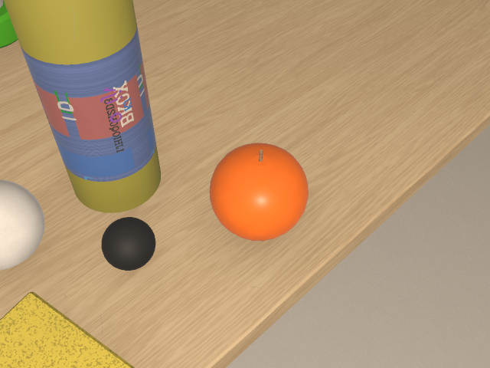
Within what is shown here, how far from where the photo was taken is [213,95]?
0.53m

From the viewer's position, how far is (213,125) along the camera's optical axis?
501 millimetres

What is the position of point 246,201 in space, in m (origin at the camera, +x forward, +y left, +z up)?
(0.366, -0.001, -0.012)

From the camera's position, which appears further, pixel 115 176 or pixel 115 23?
pixel 115 176

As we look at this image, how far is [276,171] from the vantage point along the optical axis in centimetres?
37.1

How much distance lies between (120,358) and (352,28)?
459mm

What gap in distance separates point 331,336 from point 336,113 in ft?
2.85

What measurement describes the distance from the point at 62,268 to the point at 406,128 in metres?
0.34

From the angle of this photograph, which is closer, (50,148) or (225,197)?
(225,197)

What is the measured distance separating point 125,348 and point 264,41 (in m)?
0.38

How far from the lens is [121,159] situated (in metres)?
0.39

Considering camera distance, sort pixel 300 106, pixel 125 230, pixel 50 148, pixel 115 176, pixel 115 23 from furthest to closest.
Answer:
1. pixel 300 106
2. pixel 50 148
3. pixel 115 176
4. pixel 125 230
5. pixel 115 23

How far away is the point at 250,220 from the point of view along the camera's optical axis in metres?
0.37

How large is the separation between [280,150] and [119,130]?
11.9 centimetres

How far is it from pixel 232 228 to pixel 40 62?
0.565 feet

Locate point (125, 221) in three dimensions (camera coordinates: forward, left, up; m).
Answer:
(0.377, 0.087, -0.028)

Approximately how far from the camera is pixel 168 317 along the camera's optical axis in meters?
0.37

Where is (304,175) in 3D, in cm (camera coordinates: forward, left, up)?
(39.0, -4.5, 0.6)

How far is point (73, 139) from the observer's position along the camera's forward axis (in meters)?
0.37

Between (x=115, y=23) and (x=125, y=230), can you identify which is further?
(x=125, y=230)

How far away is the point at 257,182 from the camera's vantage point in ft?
1.20

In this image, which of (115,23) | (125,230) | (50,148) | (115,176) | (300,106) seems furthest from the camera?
(300,106)

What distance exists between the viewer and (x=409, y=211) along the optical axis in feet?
4.94
